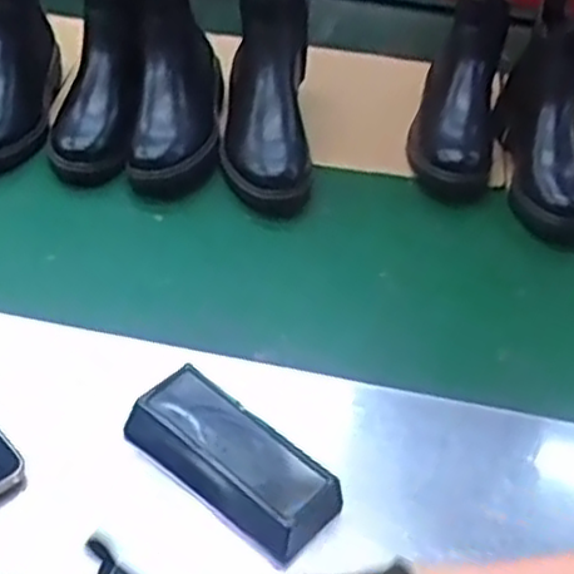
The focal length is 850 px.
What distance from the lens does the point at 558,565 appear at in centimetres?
43.0

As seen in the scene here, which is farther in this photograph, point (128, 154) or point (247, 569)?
point (128, 154)

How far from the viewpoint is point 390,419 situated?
0.65 meters

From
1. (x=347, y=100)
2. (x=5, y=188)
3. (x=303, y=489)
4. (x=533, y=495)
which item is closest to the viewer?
(x=303, y=489)

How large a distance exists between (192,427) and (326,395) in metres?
0.13

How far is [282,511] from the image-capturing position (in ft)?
1.83

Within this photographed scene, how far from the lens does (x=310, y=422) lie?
2.087 feet

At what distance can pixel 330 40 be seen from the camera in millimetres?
1109

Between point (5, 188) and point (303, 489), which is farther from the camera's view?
point (5, 188)

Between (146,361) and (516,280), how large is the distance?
0.39 metres

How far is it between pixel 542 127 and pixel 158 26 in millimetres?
391

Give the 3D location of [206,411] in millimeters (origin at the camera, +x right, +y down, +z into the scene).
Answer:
(-57, 88, 593)

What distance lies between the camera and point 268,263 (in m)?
0.87

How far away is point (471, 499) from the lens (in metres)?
0.61

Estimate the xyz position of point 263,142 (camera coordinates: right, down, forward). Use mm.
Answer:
(-24, -143, 865)

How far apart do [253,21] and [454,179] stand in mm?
256

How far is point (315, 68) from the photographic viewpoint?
1116 mm

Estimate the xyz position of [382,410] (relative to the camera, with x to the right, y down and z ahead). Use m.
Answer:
(0.073, 0.095, 0.652)

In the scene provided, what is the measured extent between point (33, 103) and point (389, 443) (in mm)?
549

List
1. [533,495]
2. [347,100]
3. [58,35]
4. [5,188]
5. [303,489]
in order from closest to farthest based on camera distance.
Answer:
[303,489] < [533,495] < [5,188] < [58,35] < [347,100]

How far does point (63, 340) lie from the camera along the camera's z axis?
0.69 metres

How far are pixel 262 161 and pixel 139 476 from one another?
1.124 feet
